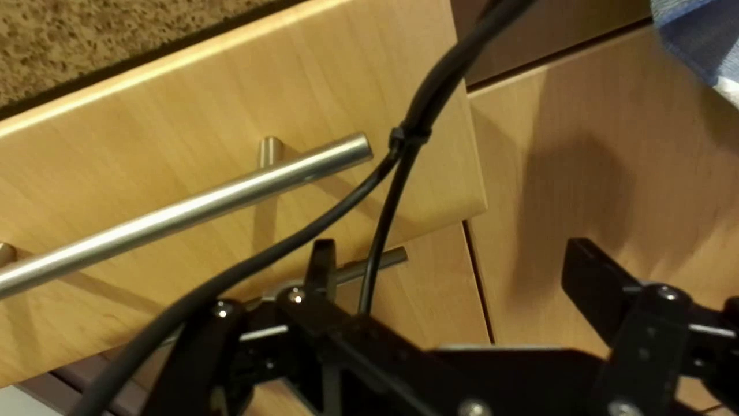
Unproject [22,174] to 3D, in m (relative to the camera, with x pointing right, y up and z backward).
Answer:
(-0.149, 0.015, -0.181)

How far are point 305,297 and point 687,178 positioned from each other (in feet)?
1.167

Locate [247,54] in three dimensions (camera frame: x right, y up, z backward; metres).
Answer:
(-0.050, 0.062, -0.169)

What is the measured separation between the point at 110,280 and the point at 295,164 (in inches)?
5.37

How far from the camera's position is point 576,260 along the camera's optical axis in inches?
5.87

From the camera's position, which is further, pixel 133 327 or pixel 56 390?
pixel 56 390

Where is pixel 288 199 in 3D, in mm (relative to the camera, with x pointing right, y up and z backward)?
(-41, 5, -209)

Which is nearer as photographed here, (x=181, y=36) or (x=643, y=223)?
(x=181, y=36)

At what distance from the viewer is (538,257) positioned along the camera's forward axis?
36.3 centimetres

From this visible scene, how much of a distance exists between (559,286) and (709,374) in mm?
292

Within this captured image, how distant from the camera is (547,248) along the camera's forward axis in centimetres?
36.0

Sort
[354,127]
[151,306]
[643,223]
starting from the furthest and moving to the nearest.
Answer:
[643,223] > [151,306] > [354,127]

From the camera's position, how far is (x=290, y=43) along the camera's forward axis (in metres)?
0.169

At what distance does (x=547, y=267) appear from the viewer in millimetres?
373

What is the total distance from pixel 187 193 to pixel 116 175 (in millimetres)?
30

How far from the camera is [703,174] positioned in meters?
0.341

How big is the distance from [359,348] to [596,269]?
90 mm

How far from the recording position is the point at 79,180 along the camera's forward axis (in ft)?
0.613

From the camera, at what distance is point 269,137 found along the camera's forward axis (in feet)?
0.616

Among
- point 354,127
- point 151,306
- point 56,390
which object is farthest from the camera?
point 56,390

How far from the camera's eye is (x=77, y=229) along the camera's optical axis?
0.200 meters

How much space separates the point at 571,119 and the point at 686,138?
0.104m

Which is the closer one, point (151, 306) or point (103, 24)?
point (103, 24)
